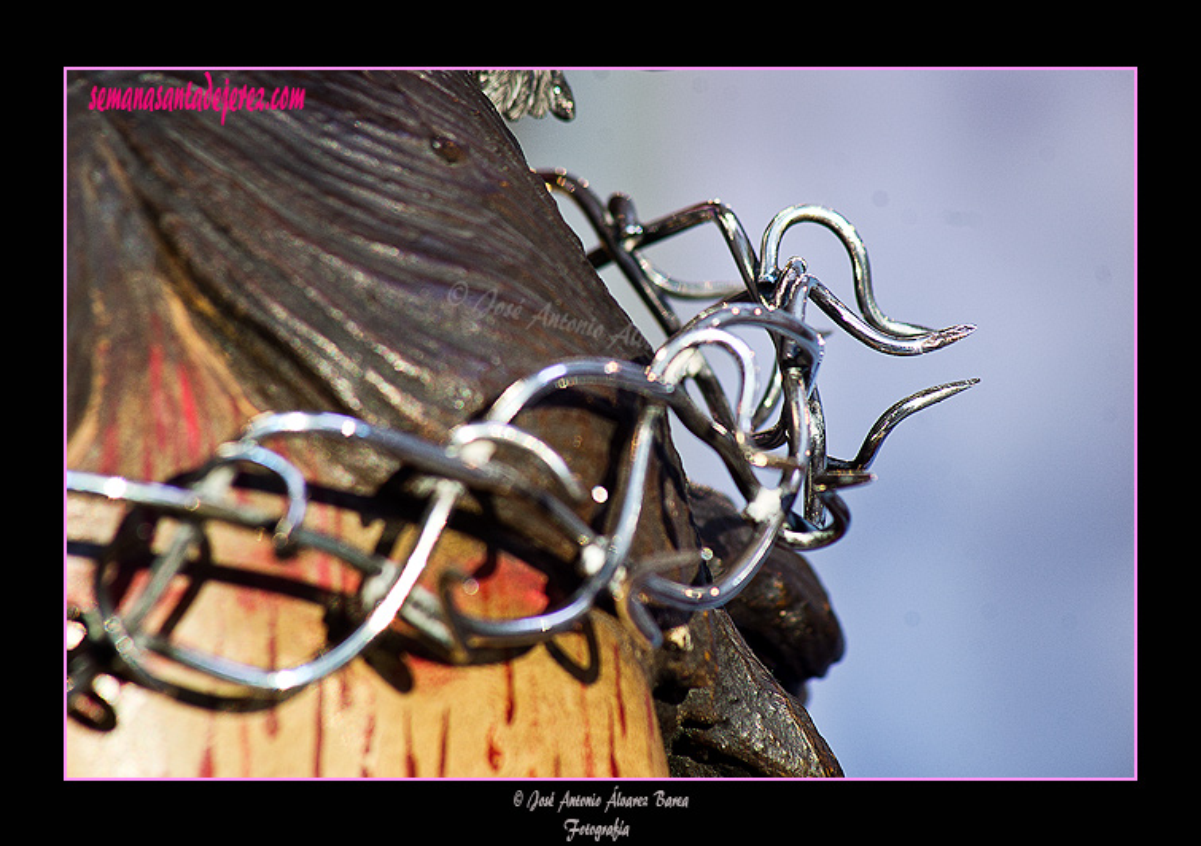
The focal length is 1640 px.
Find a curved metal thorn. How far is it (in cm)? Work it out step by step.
Location: (901, 415)
Edges: (848, 463), (977, 379)
Span in pixels = sqrt((977 - 848)^2 + (463 - 379)^2) = 154 px
Real span: about 2.8 cm
Distance from the camera = focal length * real span / span in pixels = 1640 * 2.8 / 154 = 29.8 cm
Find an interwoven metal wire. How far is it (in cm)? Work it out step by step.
Location: (513, 457)
Edges: (73, 654), (971, 329)
Span in pixels = sqrt((971 - 73)^2 + (654 - 329)^2) = 955 px
Real span: about 13.9 cm
Distance from the camera = focal length * real span / span in pixels = 1640 * 13.9 / 955 = 23.9 cm
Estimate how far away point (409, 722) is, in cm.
23.0
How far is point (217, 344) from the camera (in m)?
0.234
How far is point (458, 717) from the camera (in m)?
0.233
